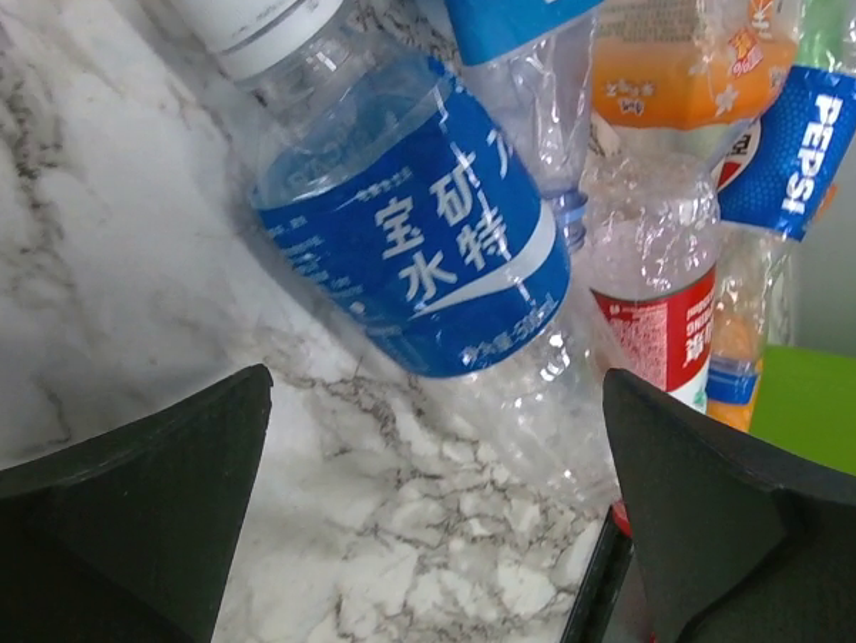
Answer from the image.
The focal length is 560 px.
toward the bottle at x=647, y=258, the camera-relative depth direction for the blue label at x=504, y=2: farther
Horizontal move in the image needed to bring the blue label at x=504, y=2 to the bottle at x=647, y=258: right.
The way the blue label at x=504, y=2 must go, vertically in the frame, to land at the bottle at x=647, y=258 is down.
